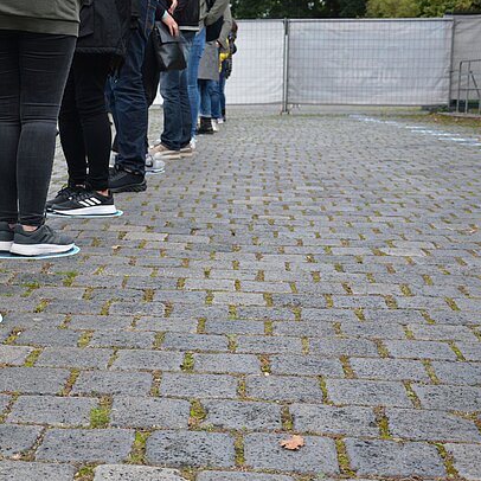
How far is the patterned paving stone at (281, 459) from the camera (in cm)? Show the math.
Edge pixels: (244, 451), (336, 457)
Physical size ≈ 23.0 cm
Size in pixels = √((336 − 244)² + (457 − 451)²) = 92 px
Focal length ≈ 930 px
Distance = focal length × physical size ÷ size in pixels = 930 × 23.0 ÷ 92 = 232.5 cm
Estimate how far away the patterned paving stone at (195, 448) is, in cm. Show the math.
Edge pixels: (146, 447), (234, 449)
Physical size ≈ 22.2 cm
Size in pixels = √((234 − 146)² + (449 − 447)²) = 88 px
Distance = focal length × physical size ÷ size in pixels = 930 × 22.2 ÷ 88 = 234.6 cm
